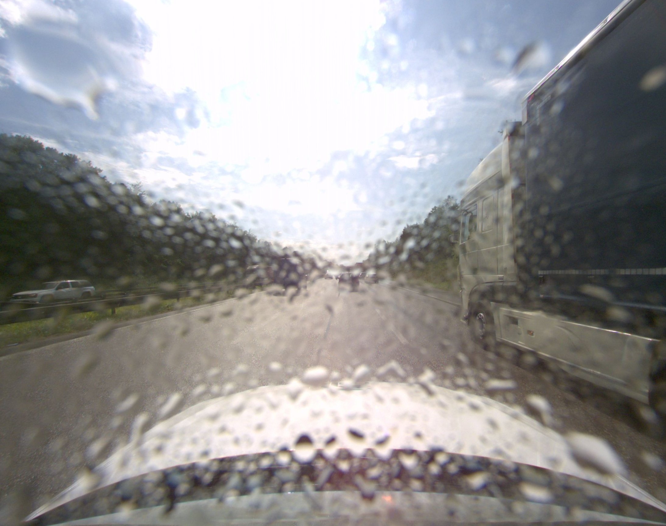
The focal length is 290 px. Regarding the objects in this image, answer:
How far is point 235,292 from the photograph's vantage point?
70.6 feet

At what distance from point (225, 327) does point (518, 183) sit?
24.8ft

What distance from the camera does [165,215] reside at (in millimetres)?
65720

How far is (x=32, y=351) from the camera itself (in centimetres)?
608

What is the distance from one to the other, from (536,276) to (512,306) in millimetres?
742

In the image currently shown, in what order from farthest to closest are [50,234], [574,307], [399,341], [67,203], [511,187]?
[67,203], [50,234], [399,341], [511,187], [574,307]

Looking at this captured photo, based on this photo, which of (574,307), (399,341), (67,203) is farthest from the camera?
(67,203)

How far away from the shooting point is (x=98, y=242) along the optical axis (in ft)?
136

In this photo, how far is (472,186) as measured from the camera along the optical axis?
6073 millimetres

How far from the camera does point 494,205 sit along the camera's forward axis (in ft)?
17.2

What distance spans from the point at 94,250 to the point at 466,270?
47837 mm

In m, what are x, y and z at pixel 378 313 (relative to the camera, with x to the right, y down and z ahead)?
(1.75, 1.86, 10.84)

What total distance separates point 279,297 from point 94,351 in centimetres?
1216

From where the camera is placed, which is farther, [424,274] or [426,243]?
[426,243]

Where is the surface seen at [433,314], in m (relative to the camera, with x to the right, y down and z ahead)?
(3.54, 1.81, 10.16)

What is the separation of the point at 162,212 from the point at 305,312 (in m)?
66.9

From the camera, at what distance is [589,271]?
3.10 meters

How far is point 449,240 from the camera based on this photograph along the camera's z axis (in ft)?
148

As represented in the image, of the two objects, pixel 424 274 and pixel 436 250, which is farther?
pixel 436 250

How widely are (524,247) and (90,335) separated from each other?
31.8 ft

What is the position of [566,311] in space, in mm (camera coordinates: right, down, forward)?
(3172, 643, 3865)

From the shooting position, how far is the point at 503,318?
4.83 m

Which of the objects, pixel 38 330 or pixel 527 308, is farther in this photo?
pixel 38 330
